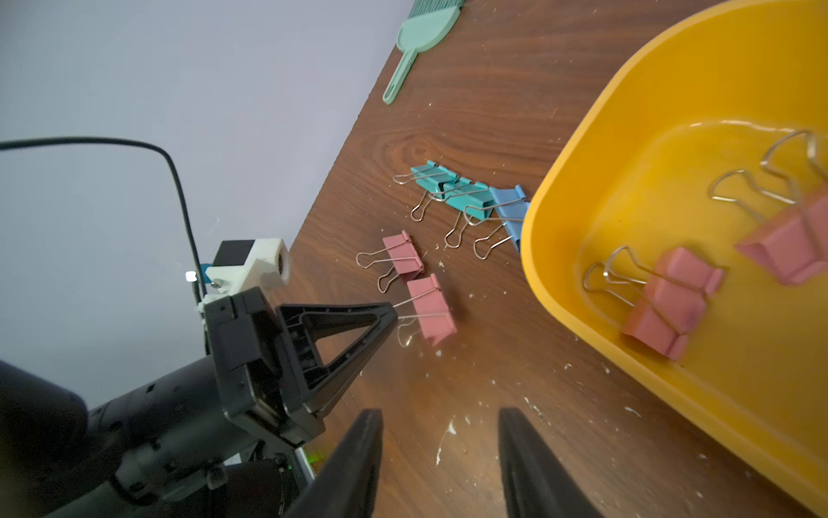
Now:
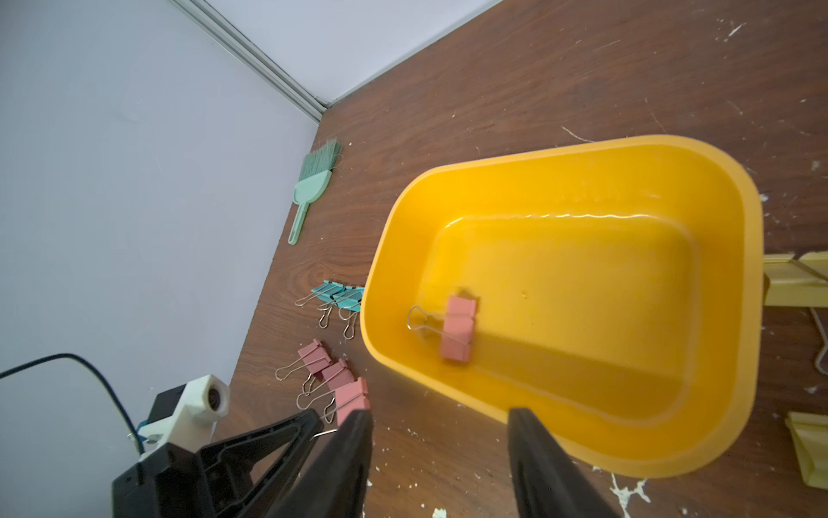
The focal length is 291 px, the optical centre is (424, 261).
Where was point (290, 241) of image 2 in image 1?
[385, 98]
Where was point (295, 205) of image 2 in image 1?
[398, 51]
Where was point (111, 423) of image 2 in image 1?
[180, 242]
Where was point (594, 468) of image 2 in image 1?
out of view
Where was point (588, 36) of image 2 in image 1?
out of view
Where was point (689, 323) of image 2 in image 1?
out of view
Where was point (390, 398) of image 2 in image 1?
[501, 345]
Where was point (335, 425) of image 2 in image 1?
[415, 342]
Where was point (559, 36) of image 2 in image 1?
out of view
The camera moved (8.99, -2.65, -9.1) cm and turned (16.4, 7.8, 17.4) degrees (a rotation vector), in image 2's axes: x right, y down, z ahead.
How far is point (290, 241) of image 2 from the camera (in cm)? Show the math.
In image 1: (385, 98)
Lens distortion: small, but non-square pixels can throw off triangulation
Depth by eye: about 55.1 cm
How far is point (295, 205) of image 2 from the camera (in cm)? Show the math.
In image 1: (398, 51)
Lens distortion: small, but non-square pixels can throw off triangulation
Depth by eye: about 62.0 cm
